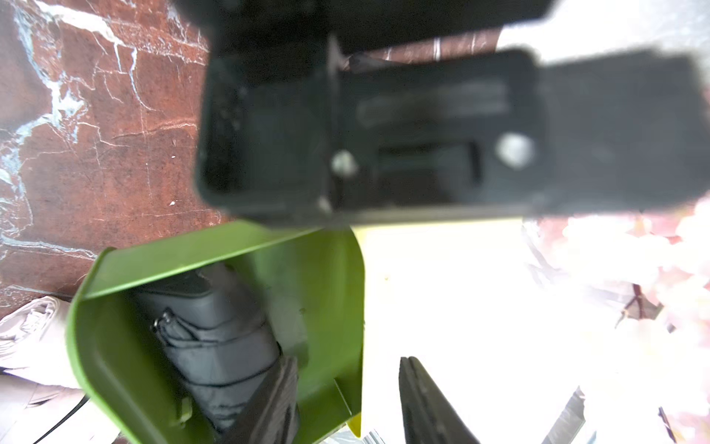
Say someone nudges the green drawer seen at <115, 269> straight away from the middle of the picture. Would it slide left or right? left
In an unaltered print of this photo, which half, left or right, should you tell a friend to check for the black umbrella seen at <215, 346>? left
